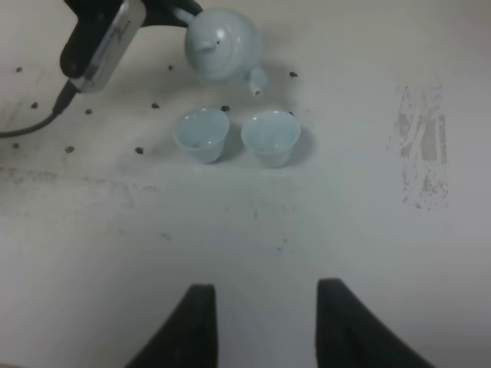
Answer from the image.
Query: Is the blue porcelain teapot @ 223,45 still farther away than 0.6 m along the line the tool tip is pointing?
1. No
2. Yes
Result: 1
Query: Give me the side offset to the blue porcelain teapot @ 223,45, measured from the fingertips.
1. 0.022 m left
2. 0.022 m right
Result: 1
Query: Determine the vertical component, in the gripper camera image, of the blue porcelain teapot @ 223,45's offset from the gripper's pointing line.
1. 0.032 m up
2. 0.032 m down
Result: 1
